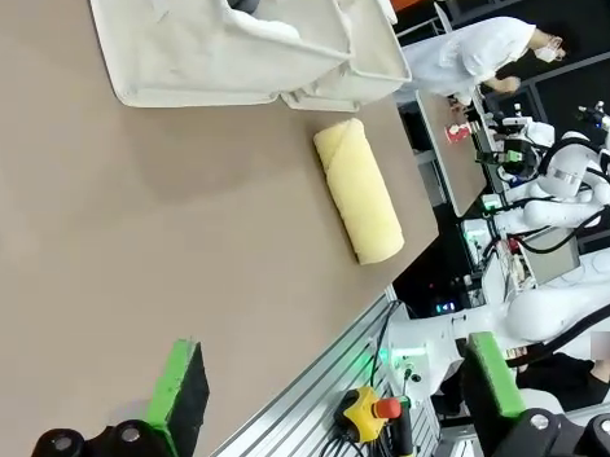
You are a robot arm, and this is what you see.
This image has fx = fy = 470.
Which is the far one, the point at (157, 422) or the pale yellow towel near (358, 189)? That's the pale yellow towel near (358, 189).
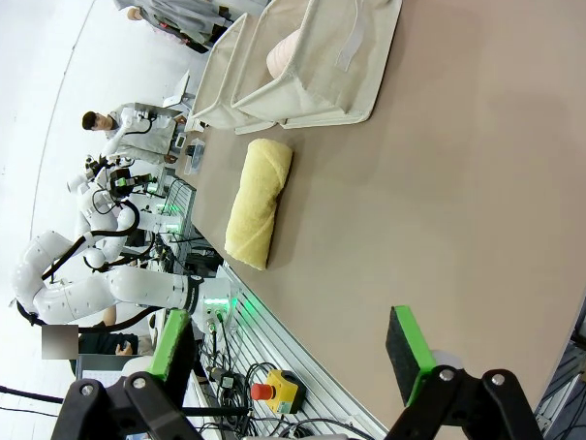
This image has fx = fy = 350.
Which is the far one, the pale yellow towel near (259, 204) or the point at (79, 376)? That's the point at (79, 376).
